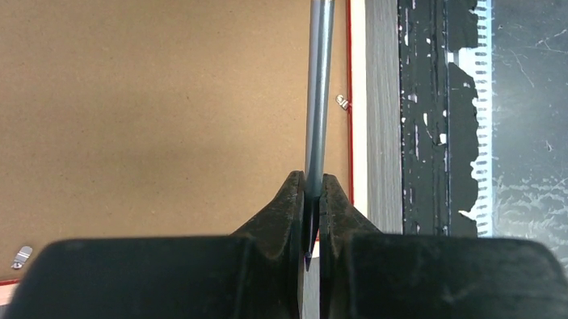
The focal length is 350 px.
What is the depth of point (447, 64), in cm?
40.6
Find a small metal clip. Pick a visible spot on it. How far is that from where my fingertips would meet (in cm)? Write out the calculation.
Where the fingertips would meet: at (309, 179), depth ≈ 14.9 cm
Small metal clip: at (24, 253), depth ≈ 27.7 cm
Ahead = object depth − fingertip depth = 27.7 − 14.9 = 12.8 cm
Right of the fingertips ≈ -23.1 cm
Down from the fingertips ≈ 7.5 cm
Distance = √(ahead² + right² + down²) = √(12.8² + (-23.1)² + 7.5²) = 27.5 cm
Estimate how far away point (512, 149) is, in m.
0.442
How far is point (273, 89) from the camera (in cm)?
33.7
